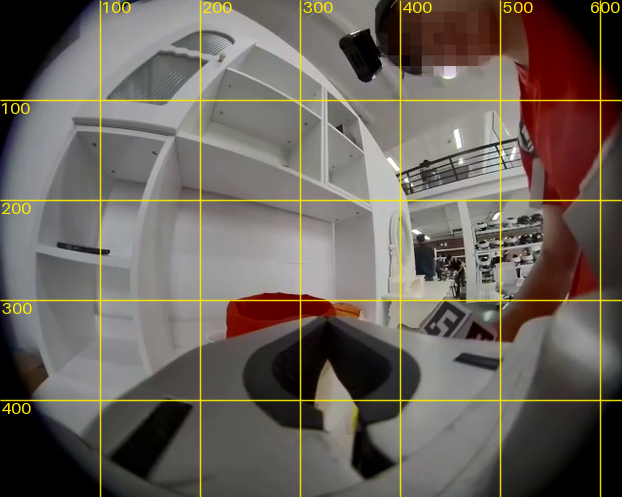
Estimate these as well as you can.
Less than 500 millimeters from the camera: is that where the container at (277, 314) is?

Yes.

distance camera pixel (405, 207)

1735 millimeters.

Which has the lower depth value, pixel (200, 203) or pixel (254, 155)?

Pixel (254, 155).

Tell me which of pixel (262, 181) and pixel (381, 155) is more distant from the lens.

Pixel (381, 155).

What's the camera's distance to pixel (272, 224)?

541 millimeters.

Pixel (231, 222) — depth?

443 millimeters.

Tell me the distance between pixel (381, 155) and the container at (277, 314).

1775 millimeters.

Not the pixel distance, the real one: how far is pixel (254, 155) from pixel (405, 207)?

1994 millimeters.

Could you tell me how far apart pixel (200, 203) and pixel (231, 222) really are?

117 millimeters.

